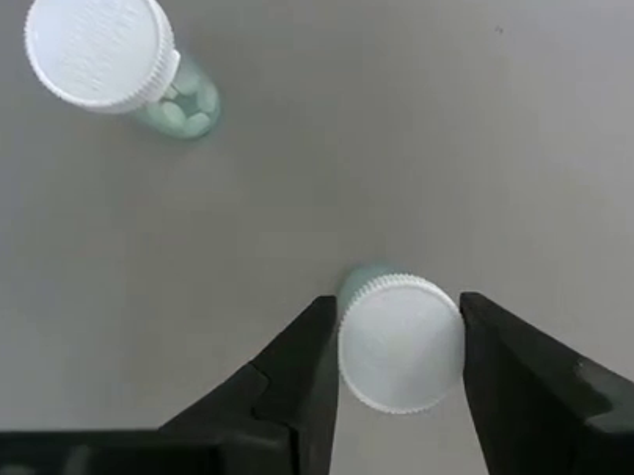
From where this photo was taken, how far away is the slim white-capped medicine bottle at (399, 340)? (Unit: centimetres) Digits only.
9.0

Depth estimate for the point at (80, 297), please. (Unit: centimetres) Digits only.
16.2

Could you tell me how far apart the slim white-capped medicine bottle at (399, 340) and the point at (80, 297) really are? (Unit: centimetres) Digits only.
11.3

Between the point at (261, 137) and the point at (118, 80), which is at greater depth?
point at (261, 137)

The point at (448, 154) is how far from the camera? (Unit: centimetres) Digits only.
15.3

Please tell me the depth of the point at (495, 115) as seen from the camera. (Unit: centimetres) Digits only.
15.2

